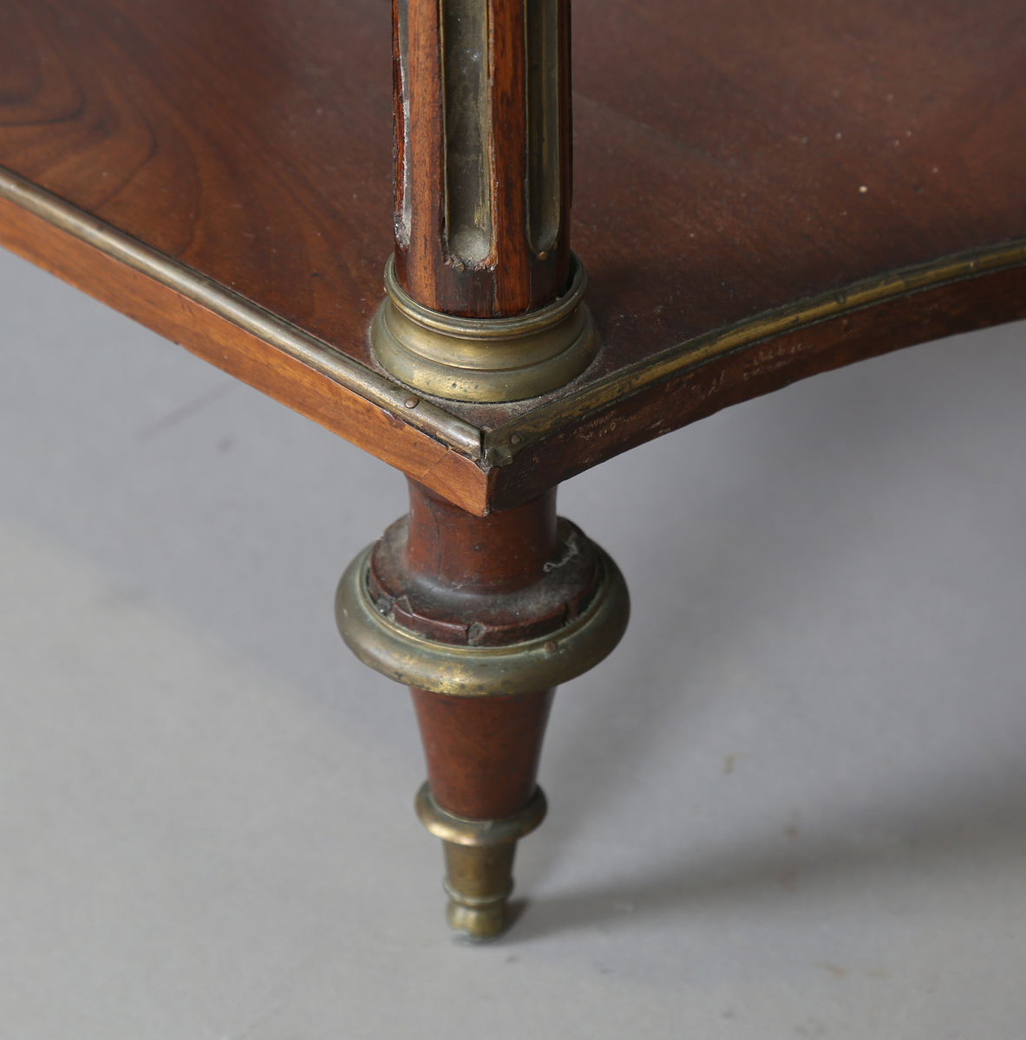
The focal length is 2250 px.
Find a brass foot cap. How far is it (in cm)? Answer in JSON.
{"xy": [479, 919], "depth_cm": 62.6}
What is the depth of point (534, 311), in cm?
47.2
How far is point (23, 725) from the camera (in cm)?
69.9
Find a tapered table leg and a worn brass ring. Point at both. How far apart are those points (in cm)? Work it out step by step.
Tapered table leg: at (480, 666), depth ≈ 53.3 cm
Worn brass ring: at (480, 659), depth ≈ 53.3 cm
Offset in the image plane ≈ 0.1 cm
Depth offset = 53.3 - 53.3 = 0.0 cm
Distance = sqrt(offset in the image plane^2 + depth offset^2) = sqrt(0.1^2 + 0.0^2) = 0.1 cm
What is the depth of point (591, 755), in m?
0.693
